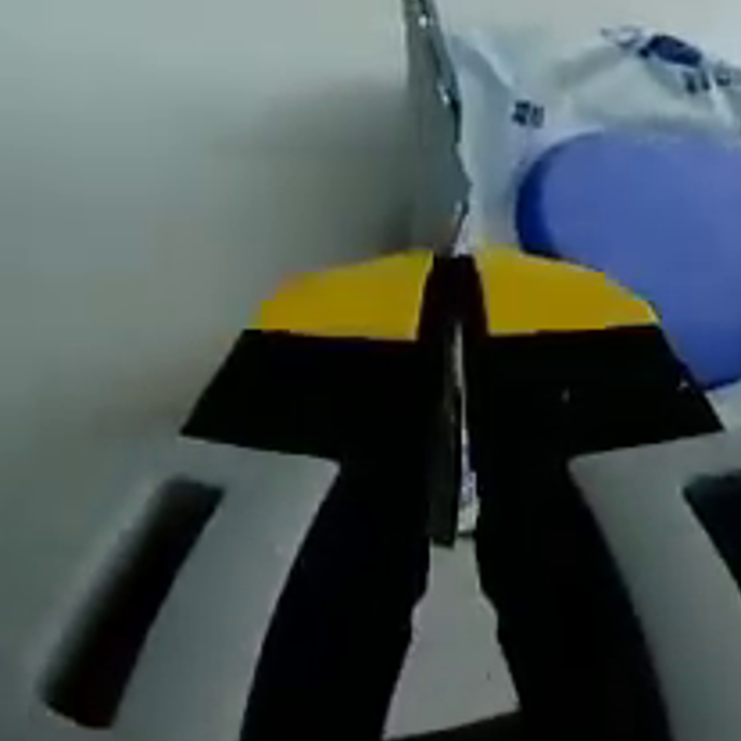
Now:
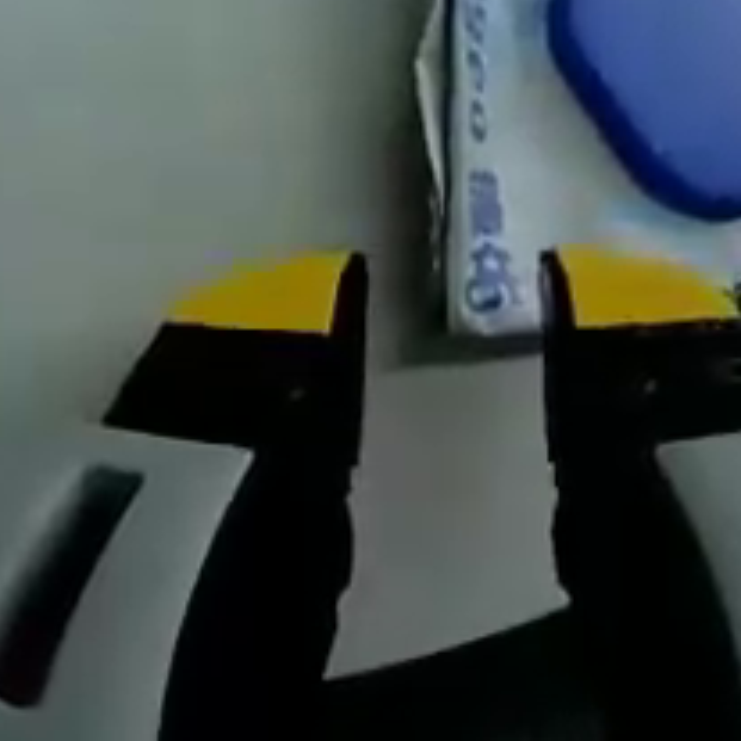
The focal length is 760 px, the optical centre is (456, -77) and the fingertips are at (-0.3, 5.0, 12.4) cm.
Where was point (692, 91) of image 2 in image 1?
[659, 266]
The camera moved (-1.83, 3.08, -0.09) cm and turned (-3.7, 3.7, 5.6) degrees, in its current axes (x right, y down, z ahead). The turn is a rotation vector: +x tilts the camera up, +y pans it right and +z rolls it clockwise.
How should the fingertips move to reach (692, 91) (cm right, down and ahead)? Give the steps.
Match in image 1: (659, 266)
Lens distortion: too large to triangulate
Estimated depth ~ 17.8 cm
Right of the camera ~ 5.8 cm
Down from the camera ~ 4.1 cm
From the fingertips = (right, down, depth) - fingertips = (5.8, 4.1, 17.8) - (-0.3, 5.0, 12.4) = (6.1, -0.9, 5.4) cm
Is that point where the fingertips would close? no
